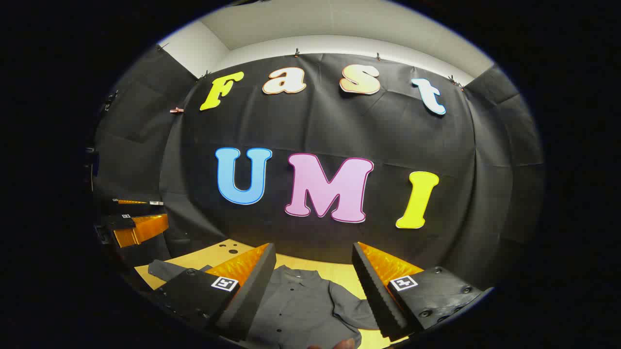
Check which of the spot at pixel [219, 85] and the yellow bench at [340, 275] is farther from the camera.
The spot at pixel [219, 85].
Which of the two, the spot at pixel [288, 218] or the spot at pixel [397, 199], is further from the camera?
The spot at pixel [288, 218].
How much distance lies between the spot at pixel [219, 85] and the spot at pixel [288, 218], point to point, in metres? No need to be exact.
1.08 metres.
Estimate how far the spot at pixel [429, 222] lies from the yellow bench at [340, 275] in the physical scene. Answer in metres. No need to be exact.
0.54 metres.
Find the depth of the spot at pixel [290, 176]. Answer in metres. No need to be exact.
0.69 metres.
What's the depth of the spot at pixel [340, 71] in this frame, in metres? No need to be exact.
0.63 metres.
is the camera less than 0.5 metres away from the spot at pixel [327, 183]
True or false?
False.
